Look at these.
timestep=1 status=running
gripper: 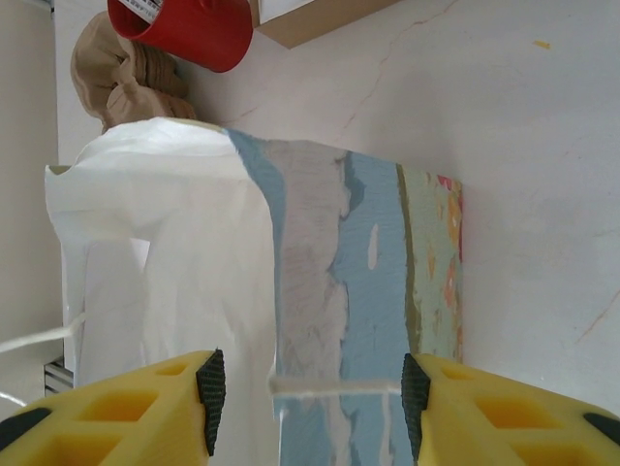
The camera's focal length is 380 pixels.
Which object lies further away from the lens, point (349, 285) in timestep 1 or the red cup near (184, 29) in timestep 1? The red cup near (184, 29) in timestep 1
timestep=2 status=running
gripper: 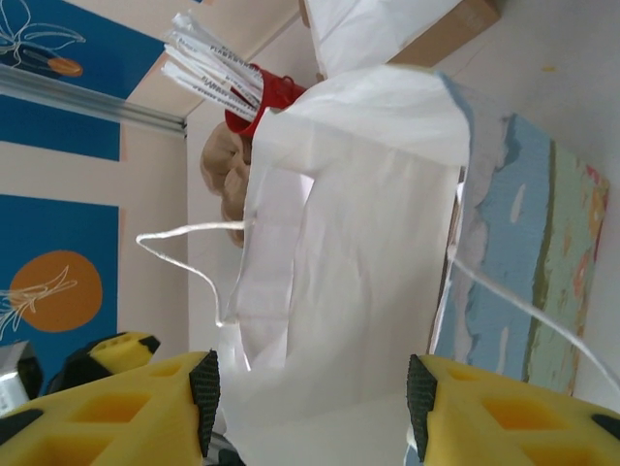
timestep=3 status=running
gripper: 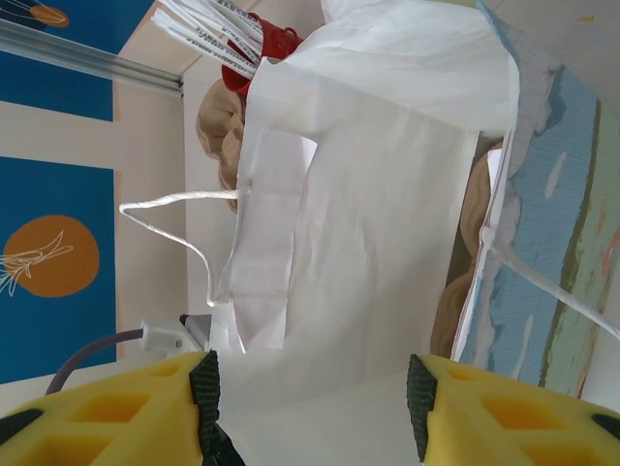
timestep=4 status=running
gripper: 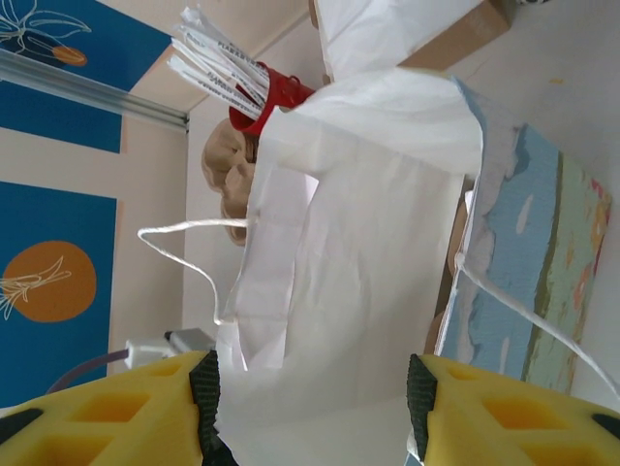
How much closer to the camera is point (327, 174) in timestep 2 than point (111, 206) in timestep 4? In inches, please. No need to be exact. 23 inches
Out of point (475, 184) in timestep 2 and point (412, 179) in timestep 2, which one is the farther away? Point (412, 179) in timestep 2
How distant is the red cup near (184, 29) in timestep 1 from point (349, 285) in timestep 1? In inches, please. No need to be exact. 13 inches
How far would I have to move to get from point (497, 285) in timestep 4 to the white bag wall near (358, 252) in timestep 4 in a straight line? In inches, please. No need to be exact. 5 inches
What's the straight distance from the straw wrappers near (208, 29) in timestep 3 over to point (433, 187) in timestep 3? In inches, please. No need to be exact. 15 inches
